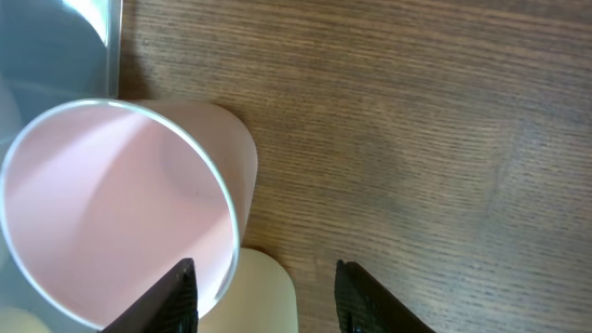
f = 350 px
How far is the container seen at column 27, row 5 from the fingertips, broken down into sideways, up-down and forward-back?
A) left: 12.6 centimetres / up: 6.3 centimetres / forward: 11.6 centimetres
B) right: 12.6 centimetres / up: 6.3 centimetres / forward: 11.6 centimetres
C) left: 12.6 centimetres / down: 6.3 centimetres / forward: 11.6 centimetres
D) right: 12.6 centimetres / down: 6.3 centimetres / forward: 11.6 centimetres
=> A
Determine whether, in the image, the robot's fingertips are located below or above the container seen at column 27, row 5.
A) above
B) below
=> B
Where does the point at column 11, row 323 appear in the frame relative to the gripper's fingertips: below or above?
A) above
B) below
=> B
